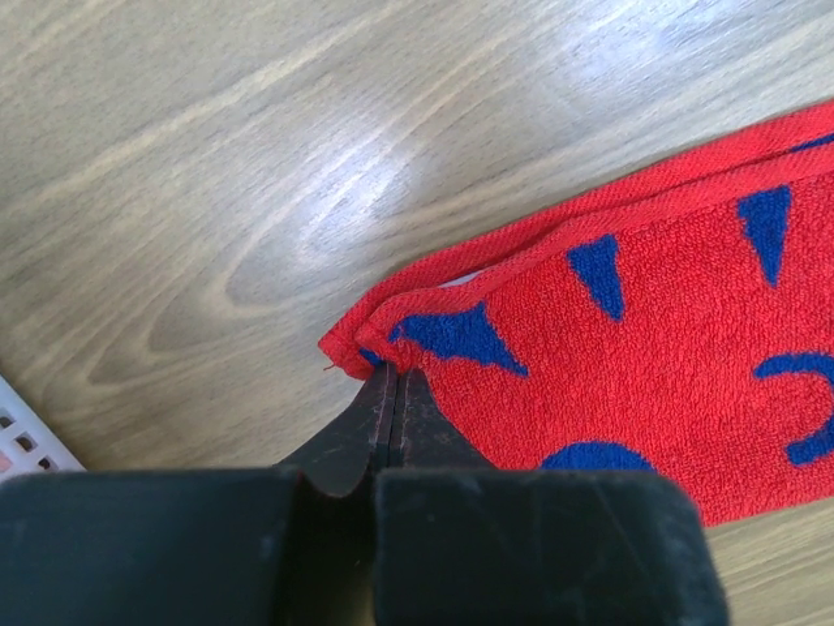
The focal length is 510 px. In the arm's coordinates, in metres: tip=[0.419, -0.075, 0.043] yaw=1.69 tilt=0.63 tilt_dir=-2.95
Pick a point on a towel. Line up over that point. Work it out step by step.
Towel: at (641, 326)
Going straight down, the gripper lands at: (405, 355)
Error right in the image ~ 0.076 m
Error up in the image ~ 0.008 m
Image right, in the arm's axes = (cos(yaw), sin(yaw)) = (cos(1.69), sin(1.69)) = (-0.119, 0.993)
Image up, in the arm's axes = (-sin(yaw), cos(yaw)) = (-0.993, -0.119)
Move = error right * image right + error up * image up = 0.076 * (-0.119, 0.993) + 0.008 * (-0.993, -0.119) = (-0.017, 0.075) m
New position = tip + move = (0.419, -0.075) + (-0.017, 0.075) = (0.402, 0.000) m
Distance to move = sqrt((-0.017)**2 + 0.075**2) = 0.077 m
Lined up to begin with (within 0.02 m)? 0.077 >= 0.02, so no
